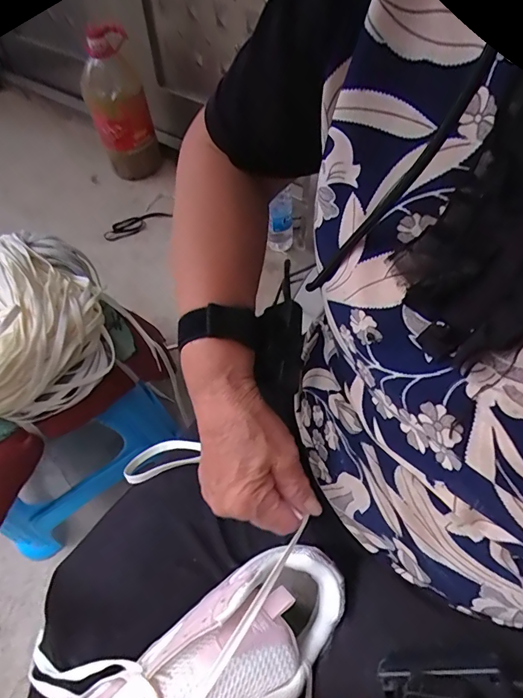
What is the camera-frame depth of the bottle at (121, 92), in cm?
116.3
